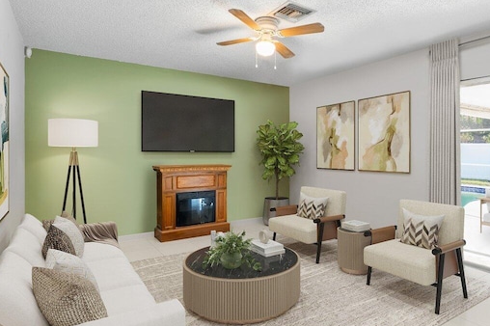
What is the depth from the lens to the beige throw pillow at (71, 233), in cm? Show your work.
Opposite edges: (55, 217), (83, 253)
Actual span parallel to the image plane: about 39.4 cm
Apparent span = sqrt((83 - 55)^2 + (253 - 217)^2) = 46 px
Focal length: about 330 px
Depth = focal length * actual span / apparent span = 330 * 39.4 / 46 = 282.7 cm
